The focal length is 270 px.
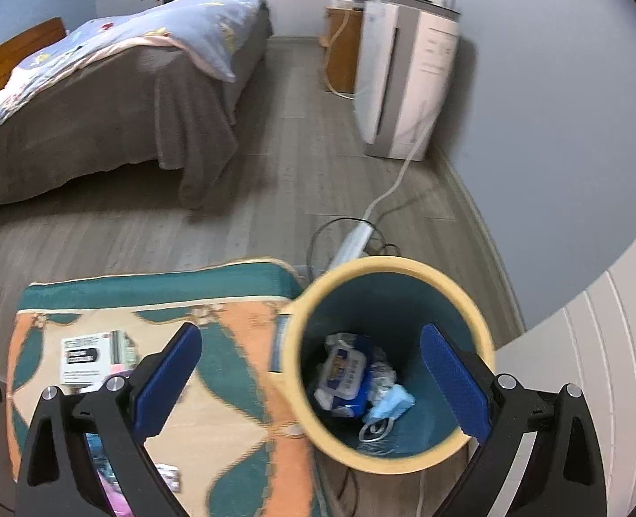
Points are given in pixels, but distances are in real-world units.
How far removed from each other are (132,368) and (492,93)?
3.176 ft

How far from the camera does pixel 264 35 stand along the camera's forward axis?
138.8 centimetres

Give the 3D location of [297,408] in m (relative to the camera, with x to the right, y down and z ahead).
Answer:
(-0.019, 0.141, 0.229)

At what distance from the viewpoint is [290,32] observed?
2.17m

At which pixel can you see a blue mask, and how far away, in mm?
[392,403], 402 mm

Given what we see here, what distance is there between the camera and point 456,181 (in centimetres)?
79.9

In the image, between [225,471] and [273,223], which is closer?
[225,471]

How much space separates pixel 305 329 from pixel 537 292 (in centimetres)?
54.0

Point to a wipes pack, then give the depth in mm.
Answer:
(343, 376), 419 mm

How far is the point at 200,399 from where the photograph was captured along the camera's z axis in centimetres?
25.7

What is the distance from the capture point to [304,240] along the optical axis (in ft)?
2.29

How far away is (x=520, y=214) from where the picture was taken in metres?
0.52

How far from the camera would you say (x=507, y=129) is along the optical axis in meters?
0.52

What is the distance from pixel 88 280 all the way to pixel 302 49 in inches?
103.48

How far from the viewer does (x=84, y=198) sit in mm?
740

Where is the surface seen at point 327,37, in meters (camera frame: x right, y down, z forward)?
(0.062, -1.172, 1.107)

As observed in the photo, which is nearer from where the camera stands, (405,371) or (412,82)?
(405,371)

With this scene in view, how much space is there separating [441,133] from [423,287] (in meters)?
0.79

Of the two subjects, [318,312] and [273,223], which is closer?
[318,312]

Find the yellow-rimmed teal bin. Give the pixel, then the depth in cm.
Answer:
[483,329], 29.7 cm
